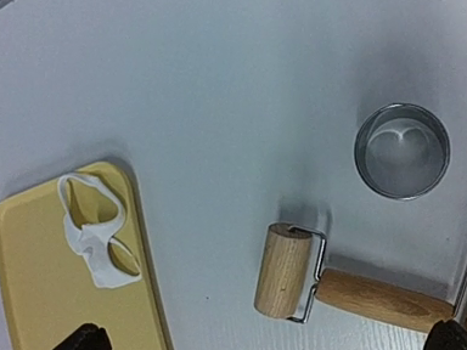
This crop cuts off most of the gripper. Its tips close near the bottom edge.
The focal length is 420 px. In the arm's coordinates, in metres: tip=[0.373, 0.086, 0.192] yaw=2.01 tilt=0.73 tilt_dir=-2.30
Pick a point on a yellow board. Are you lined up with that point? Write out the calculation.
Yellow board: at (52, 297)
Going straight down, the gripper lands at: (369, 263)
Error right in the image ≈ -0.308 m
Error up in the image ≈ -0.053 m
Image right, in the arm's axes = (cos(yaw), sin(yaw)) = (cos(2.01), sin(2.01)) = (-0.425, 0.905)
Image up, in the arm's axes = (-sin(yaw), cos(yaw)) = (-0.905, -0.425)
Move = error right × image right + error up × image up = -0.308 × (-0.425, 0.905) + (-0.053) × (-0.905, -0.425) = (0.179, -0.256) m
Target = tip + move = (0.373, 0.086) + (0.179, -0.256) = (0.552, -0.170) m
Length of the move = √(0.179² + (-0.256)²) = 0.312 m
Lined up (within 0.02 m)? 0.312 ≥ 0.02, so no
